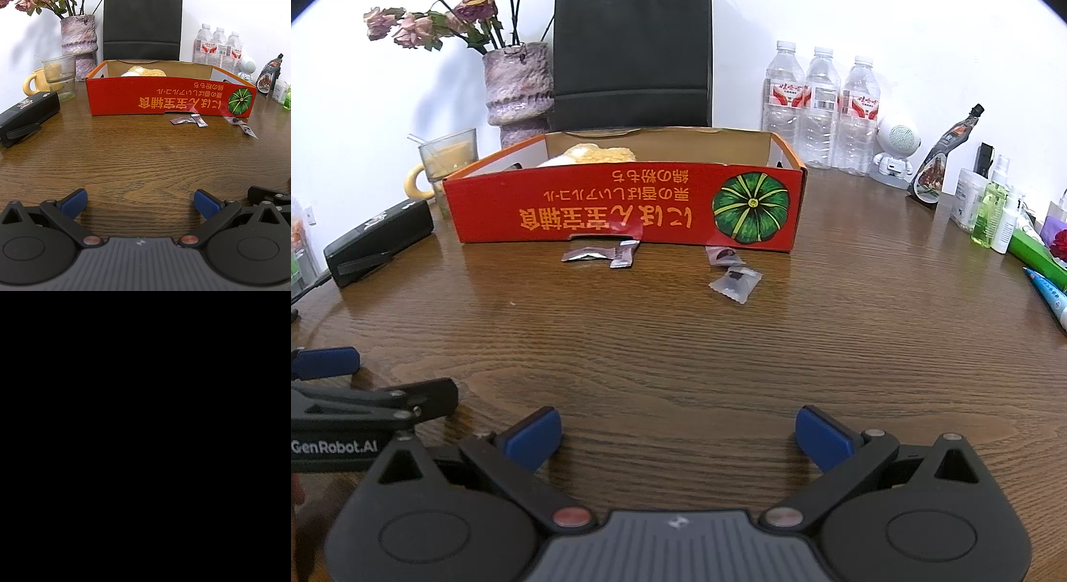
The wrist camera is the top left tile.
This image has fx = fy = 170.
Roughly how far is the point at [31, 210] from the brown table seen at [133, 157] in the actual scene, in m? A rough figure will do. Number only.
Answer:
0.14
How far away from the viewer does the brown table seen at [133, 157] sit, in m? A rough figure will do. Number only.
Answer:
0.21
distance camera the point at [31, 210]
I need it in m. A rough figure will do. Number only.
Answer:
0.08
Check the photo: how much farther is the point at [107, 75] than the point at [68, 109], in m? A rough figure will do. Number only.
Answer:
0.12
How far away does the point at [137, 92] sit from the point where this was shot, in m? A rough figure will do. Number only.
Answer:
0.27
Depth estimate for the point at [196, 55], please. I need it in m. A rough figure will do. Number only.
Answer:
0.58
